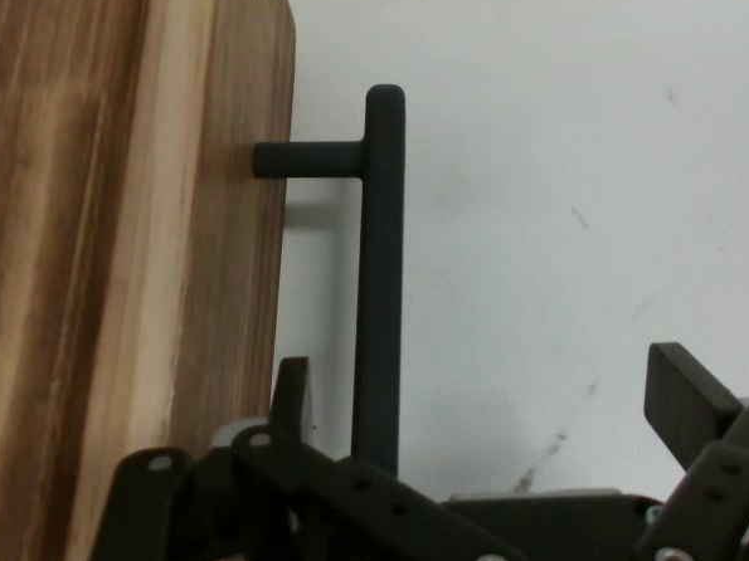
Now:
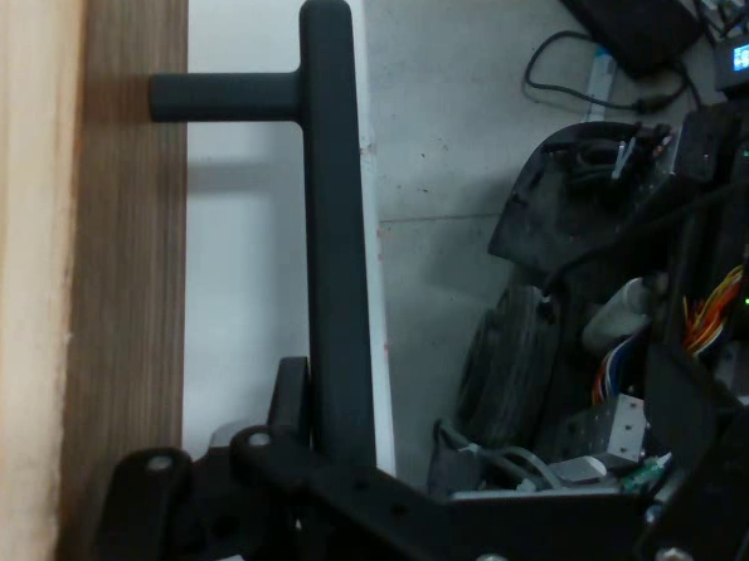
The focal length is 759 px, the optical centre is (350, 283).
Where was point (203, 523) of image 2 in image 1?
moved
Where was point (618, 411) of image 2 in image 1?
out of view
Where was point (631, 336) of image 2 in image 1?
out of view
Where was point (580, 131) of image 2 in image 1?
out of view
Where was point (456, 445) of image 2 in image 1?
out of view
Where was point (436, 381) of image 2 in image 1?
out of view
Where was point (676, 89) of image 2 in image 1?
out of view
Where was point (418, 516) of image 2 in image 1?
on the gripper
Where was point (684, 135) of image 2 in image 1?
out of view
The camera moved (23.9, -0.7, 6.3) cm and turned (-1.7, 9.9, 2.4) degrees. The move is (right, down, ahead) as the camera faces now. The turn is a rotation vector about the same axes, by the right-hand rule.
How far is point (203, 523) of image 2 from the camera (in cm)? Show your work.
In image 1: it moved, so can't triangulate
Estimated depth ≈ 12.6 cm
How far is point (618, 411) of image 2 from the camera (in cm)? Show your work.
In image 1: out of view, so can't triangulate
Estimated depth ≈ 53.4 cm
